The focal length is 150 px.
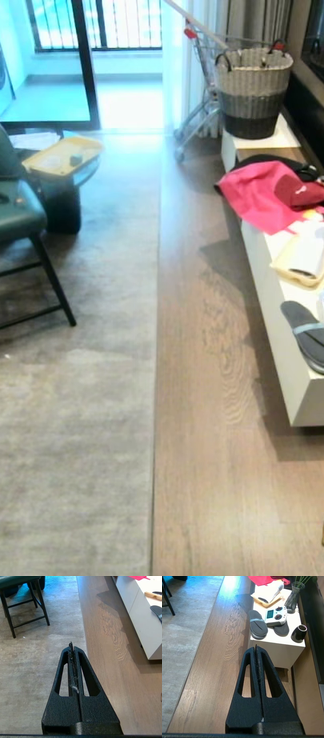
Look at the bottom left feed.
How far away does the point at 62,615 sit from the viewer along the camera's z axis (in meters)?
1.732

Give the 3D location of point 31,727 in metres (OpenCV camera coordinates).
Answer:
(-0.362, 0.519, 1.017)

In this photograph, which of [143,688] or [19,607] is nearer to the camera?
[143,688]

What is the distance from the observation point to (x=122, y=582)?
1762 millimetres

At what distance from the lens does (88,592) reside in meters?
2.033

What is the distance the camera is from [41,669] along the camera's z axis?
4.236 feet

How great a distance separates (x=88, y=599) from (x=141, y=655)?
997 millimetres

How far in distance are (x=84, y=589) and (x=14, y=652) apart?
4.386 feet

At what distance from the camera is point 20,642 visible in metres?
1.453

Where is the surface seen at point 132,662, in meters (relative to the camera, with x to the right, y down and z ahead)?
(0.462, 0.055, 1.404)

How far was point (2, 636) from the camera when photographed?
148.8cm

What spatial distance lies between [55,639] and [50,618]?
337 mm

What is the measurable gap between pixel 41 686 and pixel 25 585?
1.614 m

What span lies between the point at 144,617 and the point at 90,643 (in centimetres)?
52.3

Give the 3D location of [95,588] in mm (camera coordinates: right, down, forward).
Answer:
(192, -965, 2097)

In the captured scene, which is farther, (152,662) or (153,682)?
(152,662)

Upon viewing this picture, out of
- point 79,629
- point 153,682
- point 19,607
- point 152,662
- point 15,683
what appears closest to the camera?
point 15,683

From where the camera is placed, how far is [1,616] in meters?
1.673

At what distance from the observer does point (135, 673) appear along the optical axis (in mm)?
1340

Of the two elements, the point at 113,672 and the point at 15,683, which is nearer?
the point at 15,683

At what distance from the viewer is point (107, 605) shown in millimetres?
1879

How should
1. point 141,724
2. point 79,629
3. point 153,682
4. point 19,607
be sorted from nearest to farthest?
point 141,724
point 153,682
point 79,629
point 19,607

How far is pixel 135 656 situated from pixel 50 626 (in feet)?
3.014
